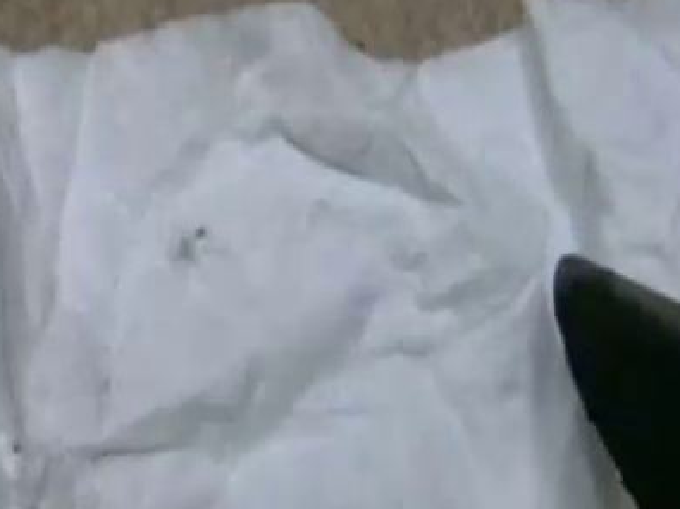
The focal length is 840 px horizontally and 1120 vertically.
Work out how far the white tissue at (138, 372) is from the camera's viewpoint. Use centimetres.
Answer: 12.4
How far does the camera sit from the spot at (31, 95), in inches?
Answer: 5.5
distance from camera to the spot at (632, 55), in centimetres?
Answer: 15.6
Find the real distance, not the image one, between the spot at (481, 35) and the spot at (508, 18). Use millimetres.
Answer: 6
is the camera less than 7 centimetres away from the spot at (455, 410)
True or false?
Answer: false
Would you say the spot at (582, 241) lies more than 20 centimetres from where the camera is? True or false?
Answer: false
